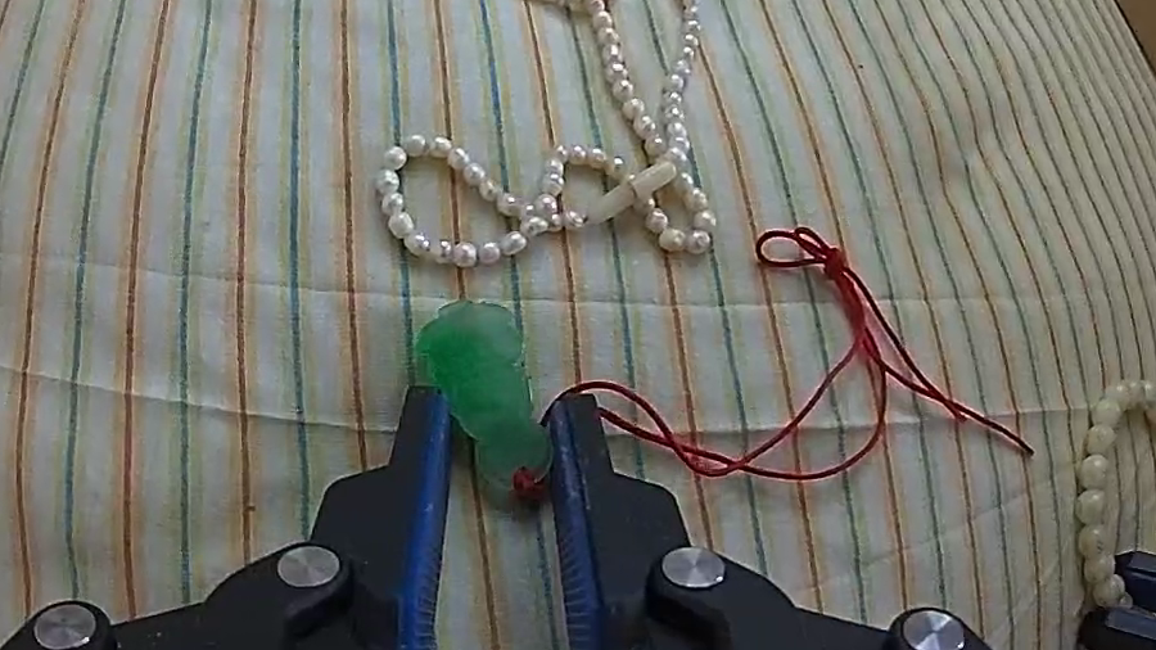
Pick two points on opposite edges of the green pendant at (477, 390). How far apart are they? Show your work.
Physical size ≈ 3.0 cm
Edge pixels: (455, 300), (501, 490)
Apparent size = √((501 - 455)² + (490 - 300)²) = 195 px
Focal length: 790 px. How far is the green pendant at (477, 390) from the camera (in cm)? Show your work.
Depth = focal length × physical size / apparent size = 790 × 3.0 / 195 = 12.2 cm
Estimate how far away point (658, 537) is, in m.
0.09
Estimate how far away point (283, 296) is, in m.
0.12
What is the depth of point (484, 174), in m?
0.14
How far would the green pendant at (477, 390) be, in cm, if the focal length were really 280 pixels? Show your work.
Depth = focal length × physical size / apparent size = 280 × 3.0 / 195 = 4.3 cm
